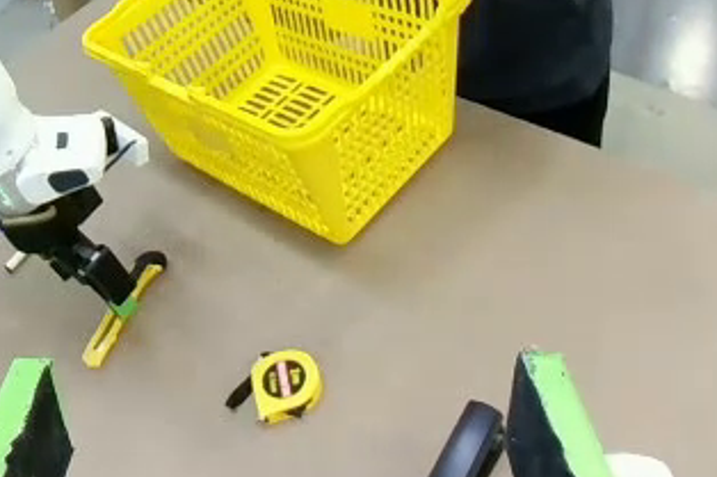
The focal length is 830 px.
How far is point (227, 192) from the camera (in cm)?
91.1
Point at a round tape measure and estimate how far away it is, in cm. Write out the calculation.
Position in the image: (279, 386)
Endpoints: (257, 409), (311, 356)
Size in the image = √((311 - 257)² + (409 - 356)²) = 76 px
Actual size ≈ 6.5 cm
Distance from the camera = focal length × actual size / size in the image = 830 × 6.5 / 76 = 71.0 cm
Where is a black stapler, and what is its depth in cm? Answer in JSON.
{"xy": [455, 473], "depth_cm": 55.2}
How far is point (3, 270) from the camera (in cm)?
91.5
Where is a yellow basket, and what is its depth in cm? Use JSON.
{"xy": [332, 199], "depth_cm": 74.1}
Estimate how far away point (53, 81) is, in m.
1.196
